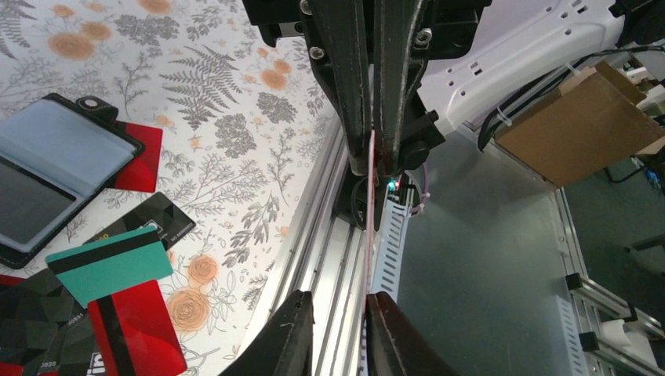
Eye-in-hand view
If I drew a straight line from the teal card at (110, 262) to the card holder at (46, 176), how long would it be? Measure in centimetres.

9.8 centimetres

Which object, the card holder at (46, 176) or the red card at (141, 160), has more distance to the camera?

The red card

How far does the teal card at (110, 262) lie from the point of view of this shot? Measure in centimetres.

30.0 centimetres

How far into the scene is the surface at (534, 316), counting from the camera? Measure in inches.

21.6 inches

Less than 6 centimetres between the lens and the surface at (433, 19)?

No

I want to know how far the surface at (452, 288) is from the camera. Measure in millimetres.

491 millimetres

